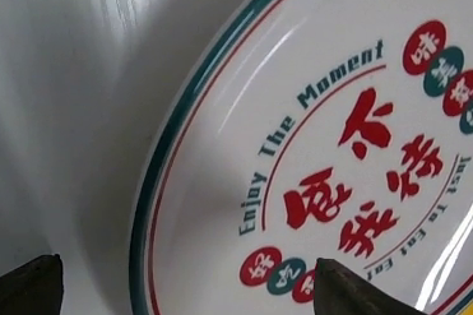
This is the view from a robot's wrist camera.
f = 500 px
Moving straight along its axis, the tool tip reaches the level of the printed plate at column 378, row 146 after 5.8 centimeters.
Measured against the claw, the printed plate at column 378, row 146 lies right.
